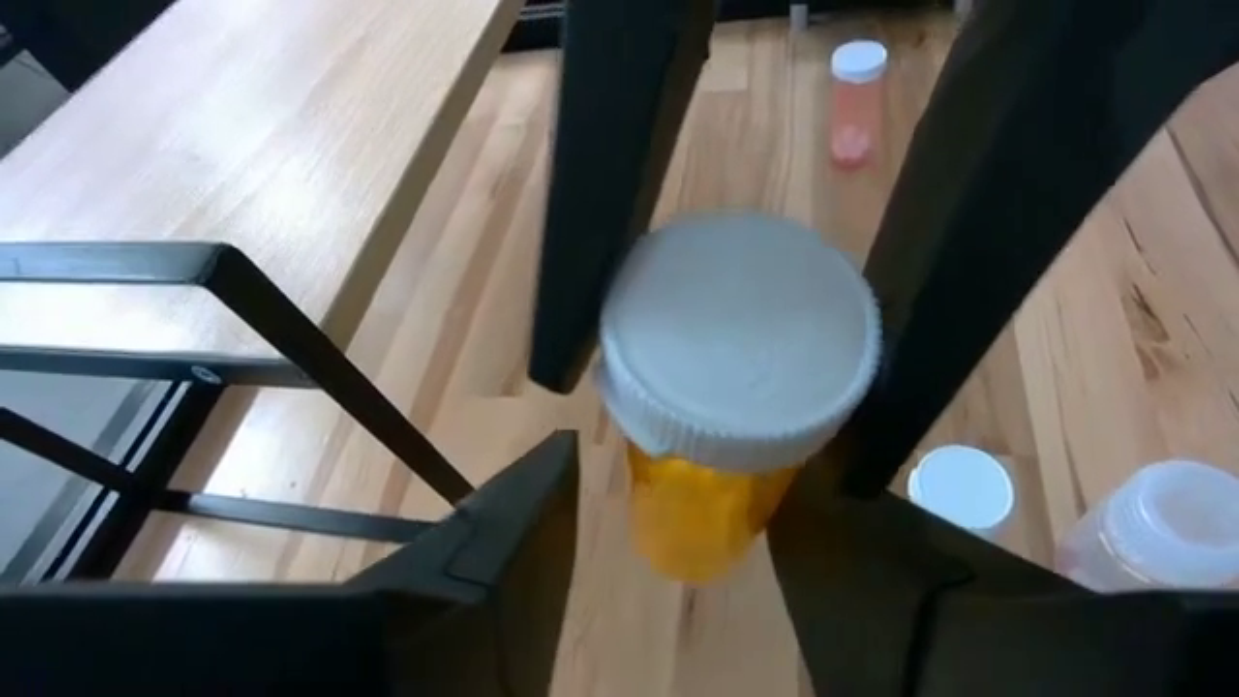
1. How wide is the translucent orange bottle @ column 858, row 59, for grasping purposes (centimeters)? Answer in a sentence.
A gripper closing on the translucent orange bottle @ column 858, row 59 needs an opening of about 2.5 centimeters.
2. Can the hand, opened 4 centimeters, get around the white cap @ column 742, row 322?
yep
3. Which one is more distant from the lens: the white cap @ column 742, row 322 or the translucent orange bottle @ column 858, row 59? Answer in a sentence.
Comparing the translucent orange bottle @ column 858, row 59 and the white cap @ column 742, row 322, the more distant object is the translucent orange bottle.
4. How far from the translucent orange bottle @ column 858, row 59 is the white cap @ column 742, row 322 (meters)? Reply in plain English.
Straight-line distance, the white cap @ column 742, row 322 to the translucent orange bottle @ column 858, row 59: 0.305 meters.
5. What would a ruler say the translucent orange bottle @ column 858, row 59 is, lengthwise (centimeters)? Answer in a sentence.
End to end, the translucent orange bottle @ column 858, row 59 spans about 6.4 centimeters.
